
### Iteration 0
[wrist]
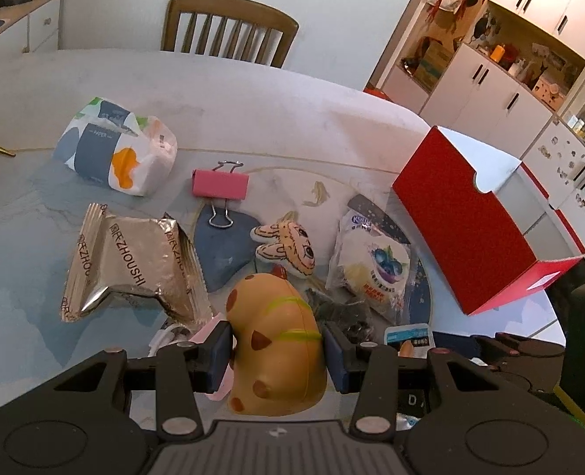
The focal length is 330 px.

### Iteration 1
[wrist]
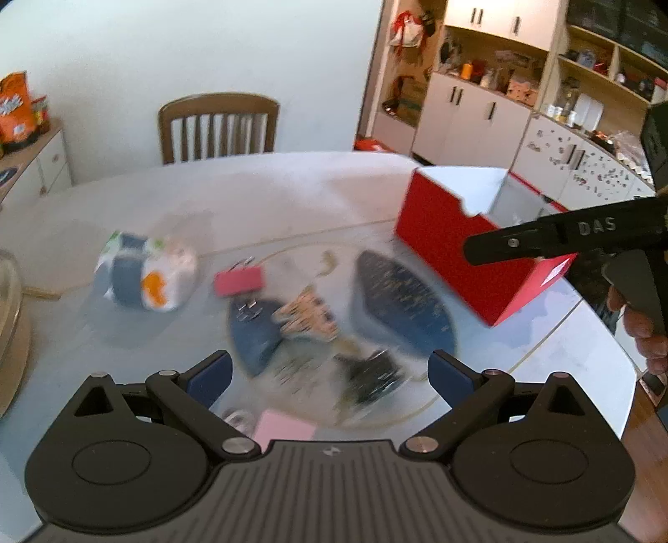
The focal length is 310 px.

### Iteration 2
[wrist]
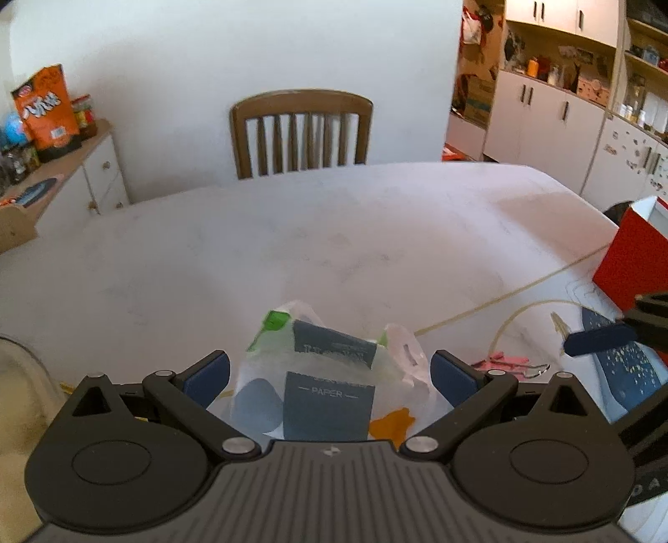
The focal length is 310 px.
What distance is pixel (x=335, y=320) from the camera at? 246 millimetres.
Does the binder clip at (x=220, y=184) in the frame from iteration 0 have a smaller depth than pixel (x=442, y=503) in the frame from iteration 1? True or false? False.
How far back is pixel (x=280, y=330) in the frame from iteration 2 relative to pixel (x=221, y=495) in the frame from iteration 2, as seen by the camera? 125 millimetres.
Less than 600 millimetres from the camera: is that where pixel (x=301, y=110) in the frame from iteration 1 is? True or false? False.
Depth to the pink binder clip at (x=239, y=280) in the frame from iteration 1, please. 322 millimetres.
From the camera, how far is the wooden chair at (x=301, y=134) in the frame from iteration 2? 1028 millimetres.
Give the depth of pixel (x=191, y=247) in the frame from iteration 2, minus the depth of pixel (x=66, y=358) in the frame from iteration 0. 139 millimetres.
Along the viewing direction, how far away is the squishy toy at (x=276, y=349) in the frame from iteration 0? 118 millimetres.
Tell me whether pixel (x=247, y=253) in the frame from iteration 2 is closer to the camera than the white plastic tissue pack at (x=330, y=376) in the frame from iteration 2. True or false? False.
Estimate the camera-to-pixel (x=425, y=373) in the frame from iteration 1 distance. 292 millimetres.
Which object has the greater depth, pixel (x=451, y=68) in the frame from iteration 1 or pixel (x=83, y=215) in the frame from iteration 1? Pixel (x=451, y=68) in the frame from iteration 1.
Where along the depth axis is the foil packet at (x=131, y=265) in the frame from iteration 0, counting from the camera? 192 millimetres.
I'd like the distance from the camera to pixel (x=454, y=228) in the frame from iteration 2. 353 millimetres.
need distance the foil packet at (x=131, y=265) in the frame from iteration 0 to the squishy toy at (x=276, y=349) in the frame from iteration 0 124 millimetres.
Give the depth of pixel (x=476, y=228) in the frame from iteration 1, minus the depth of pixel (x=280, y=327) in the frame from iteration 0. 218 millimetres.
